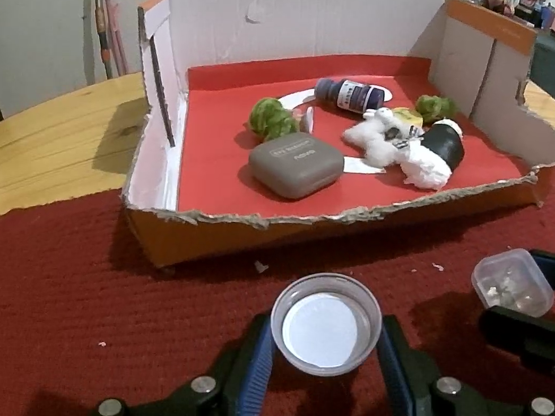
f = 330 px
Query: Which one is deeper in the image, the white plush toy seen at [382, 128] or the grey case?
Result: The white plush toy
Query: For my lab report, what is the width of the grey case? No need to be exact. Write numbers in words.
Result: Fifty-two millimetres
